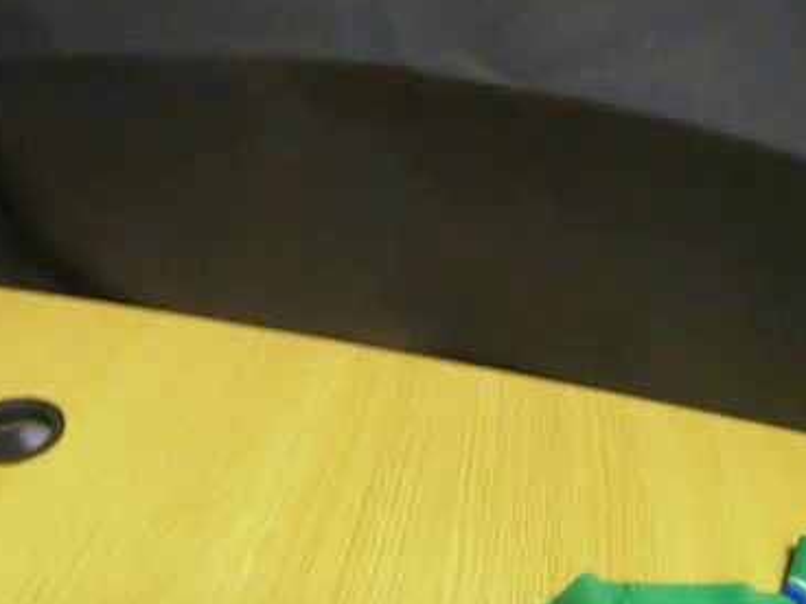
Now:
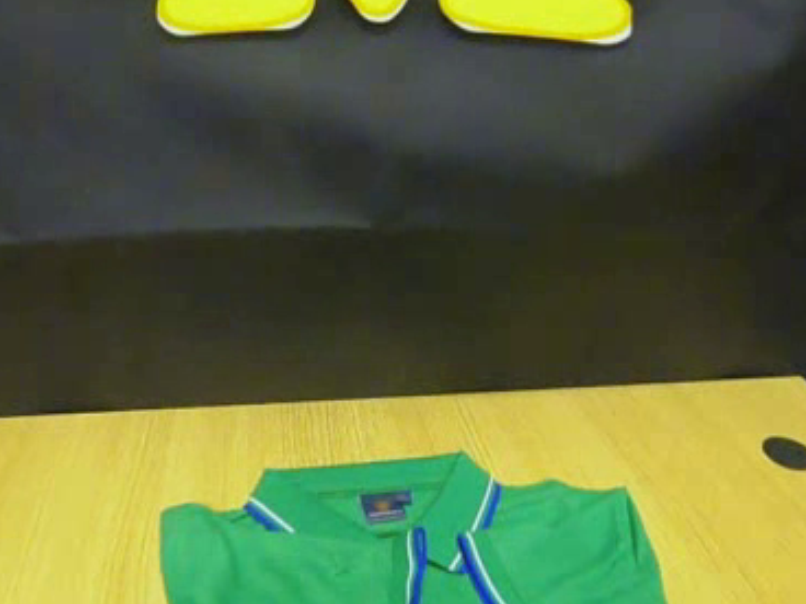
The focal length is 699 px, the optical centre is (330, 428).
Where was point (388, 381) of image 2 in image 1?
out of view
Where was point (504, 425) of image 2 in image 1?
out of view
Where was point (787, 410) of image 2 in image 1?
out of view
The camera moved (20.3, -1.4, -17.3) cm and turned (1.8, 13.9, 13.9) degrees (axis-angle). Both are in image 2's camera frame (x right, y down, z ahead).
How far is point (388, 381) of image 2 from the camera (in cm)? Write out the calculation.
Match in image 1: out of view, so can't triangulate
Depth ~ 57.7 cm
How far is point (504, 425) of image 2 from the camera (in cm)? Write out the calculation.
Match in image 1: out of view, so can't triangulate
Depth ~ 55.3 cm
